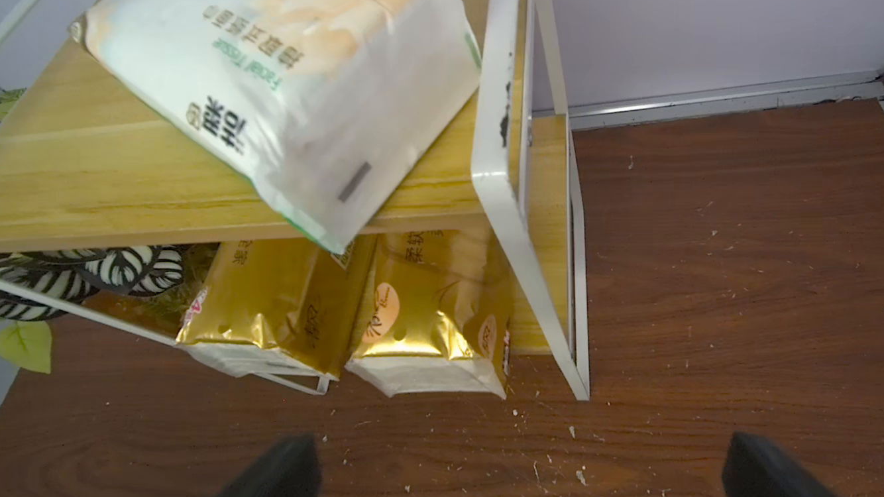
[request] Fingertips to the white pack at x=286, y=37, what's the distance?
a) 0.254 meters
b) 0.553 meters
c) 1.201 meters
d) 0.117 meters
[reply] d
